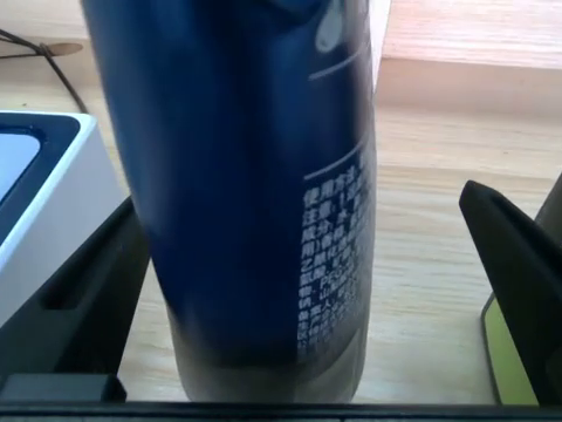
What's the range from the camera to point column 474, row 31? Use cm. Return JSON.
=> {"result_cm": 38.8}
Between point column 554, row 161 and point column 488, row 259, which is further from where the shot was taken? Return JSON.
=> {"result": "point column 554, row 161"}
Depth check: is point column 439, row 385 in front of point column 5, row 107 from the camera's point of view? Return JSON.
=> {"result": true}
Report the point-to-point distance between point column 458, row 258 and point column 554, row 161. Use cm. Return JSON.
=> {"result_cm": 12.8}
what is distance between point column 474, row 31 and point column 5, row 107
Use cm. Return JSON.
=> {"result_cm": 44.3}
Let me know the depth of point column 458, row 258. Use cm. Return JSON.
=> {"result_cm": 19.2}
